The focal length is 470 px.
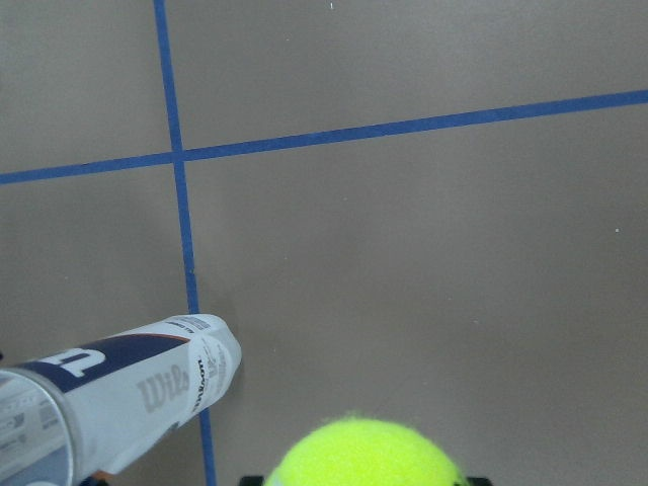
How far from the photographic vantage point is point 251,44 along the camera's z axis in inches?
15.95

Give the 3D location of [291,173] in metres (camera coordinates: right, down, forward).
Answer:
(-0.029, -0.059, 0.405)

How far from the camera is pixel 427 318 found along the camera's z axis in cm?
38.6

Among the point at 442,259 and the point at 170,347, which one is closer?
the point at 170,347

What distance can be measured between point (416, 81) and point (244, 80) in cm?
14.8

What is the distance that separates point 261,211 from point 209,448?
22.5cm

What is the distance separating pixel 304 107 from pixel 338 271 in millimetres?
143

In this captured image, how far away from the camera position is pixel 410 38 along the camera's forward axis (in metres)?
0.38

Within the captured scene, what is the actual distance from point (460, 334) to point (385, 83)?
0.21m

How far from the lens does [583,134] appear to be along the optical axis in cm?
35.3

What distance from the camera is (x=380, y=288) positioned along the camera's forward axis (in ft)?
1.29

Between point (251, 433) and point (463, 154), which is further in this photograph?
point (251, 433)

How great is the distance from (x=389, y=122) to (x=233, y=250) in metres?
0.18

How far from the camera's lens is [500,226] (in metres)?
0.37

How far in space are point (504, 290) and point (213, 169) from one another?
10.60 inches

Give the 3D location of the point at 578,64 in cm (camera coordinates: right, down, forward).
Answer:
(19.2, -13.4, 35.1)

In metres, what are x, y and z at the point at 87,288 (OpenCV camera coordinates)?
(-0.230, 0.046, 0.454)

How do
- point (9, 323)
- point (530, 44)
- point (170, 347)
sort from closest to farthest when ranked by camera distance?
1. point (170, 347)
2. point (530, 44)
3. point (9, 323)

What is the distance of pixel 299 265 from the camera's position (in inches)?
16.05

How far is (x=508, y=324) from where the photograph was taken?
0.37 m

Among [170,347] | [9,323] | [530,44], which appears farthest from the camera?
[9,323]

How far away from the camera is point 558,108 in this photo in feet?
1.16

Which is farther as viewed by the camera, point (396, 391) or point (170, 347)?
point (396, 391)
